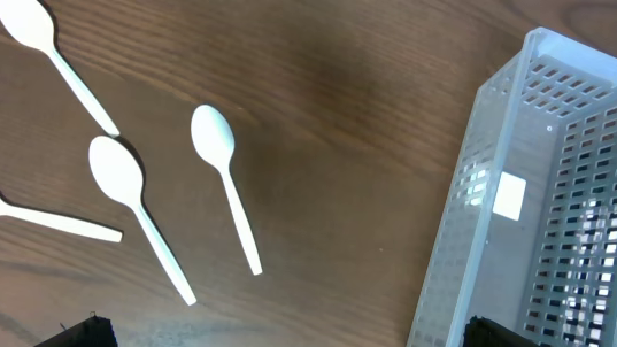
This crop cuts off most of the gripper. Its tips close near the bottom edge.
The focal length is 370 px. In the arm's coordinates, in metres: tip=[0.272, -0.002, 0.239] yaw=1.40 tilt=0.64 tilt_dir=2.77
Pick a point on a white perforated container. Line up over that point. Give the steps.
White perforated container: at (529, 269)
Where the gripper would land: (244, 289)
Offset right in the image ≈ 0.286 m
Offset up in the image ≈ 0.020 m
Image right, in the arm's axes = (cos(yaw), sin(yaw)) = (cos(1.40), sin(1.40)) = (0.170, 0.985)
Image up, in the arm's axes = (-sin(yaw), cos(yaw)) = (-0.985, 0.170)
Move = offset right * image right + offset up * image up = 0.286 * (0.170, 0.985) + 0.020 * (-0.985, 0.170) = (0.029, 0.285) m
New position = tip + move = (0.272, -0.002) + (0.029, 0.285) = (0.301, 0.283) m
Length of the move = sqrt(0.029^2 + 0.285^2) = 0.286 m
Lined up already (within 0.02 m)? 0.286 >= 0.02, so no
